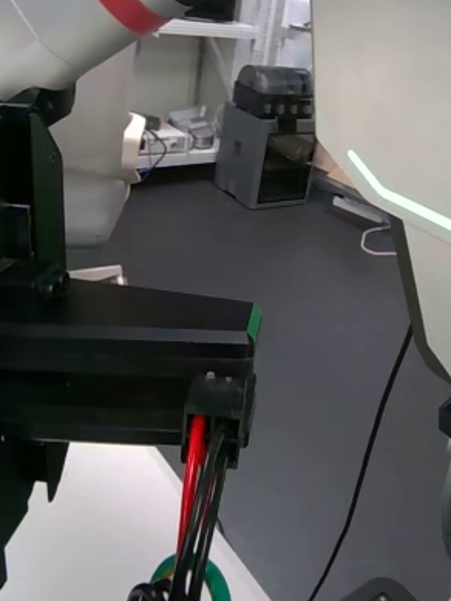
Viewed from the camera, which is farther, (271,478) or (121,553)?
(271,478)

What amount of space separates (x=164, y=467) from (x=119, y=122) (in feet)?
4.61

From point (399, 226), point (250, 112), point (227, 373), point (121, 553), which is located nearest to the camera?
point (227, 373)

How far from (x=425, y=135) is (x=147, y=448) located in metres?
0.46

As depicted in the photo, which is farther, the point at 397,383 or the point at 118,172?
the point at 397,383

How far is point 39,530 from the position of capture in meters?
0.49

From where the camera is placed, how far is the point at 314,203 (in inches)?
140.63

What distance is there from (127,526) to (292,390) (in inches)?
60.12

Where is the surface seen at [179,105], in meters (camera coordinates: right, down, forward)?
(-0.279, -1.200, 3.671)

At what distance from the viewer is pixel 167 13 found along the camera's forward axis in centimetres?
36.0

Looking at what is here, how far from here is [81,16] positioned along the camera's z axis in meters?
0.36

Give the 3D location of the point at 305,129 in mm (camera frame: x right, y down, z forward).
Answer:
(447, -966, 3327)

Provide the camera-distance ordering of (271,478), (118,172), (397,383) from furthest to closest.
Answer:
(397,383) → (118,172) → (271,478)

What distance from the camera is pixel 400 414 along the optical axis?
6.402 ft

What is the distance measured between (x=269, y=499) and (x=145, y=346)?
155.3 cm

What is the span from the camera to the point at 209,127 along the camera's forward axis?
3547mm

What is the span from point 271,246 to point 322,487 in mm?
1496

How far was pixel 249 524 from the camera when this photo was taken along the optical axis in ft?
5.01

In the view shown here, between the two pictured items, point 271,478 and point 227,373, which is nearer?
point 227,373

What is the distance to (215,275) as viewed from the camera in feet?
8.53

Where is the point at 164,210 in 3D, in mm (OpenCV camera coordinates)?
(-315, -471, 3162)

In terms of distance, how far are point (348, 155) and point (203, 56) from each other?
12.032ft

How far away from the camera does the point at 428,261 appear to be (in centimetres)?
24.4
